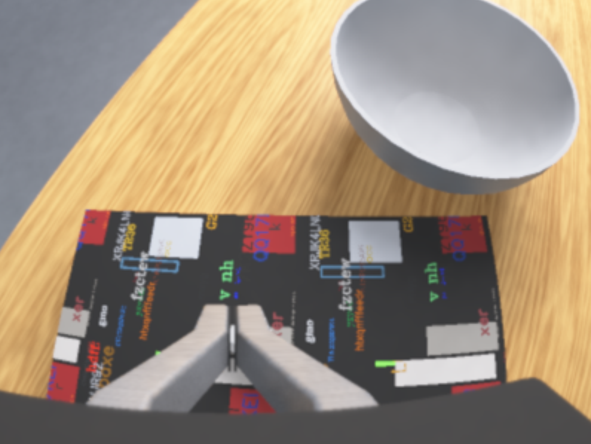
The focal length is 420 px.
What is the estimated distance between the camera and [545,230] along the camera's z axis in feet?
0.865

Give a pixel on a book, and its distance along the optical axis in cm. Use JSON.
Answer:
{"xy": [309, 287], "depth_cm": 21.9}

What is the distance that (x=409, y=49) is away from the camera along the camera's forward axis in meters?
0.304

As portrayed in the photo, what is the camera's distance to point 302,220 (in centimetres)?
23.5

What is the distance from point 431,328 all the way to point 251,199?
0.454ft

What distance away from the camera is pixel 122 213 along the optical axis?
0.236 metres

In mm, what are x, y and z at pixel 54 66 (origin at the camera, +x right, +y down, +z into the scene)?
(-888, -569, 1307)

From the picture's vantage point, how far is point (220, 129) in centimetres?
29.9

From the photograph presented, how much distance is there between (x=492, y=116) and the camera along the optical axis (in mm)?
295

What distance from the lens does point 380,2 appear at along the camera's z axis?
272mm

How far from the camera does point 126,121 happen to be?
0.303 meters

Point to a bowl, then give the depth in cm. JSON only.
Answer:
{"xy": [453, 89], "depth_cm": 30.9}

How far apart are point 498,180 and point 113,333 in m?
0.216

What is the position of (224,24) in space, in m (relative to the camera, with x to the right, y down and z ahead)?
(-0.061, -0.179, 0.351)
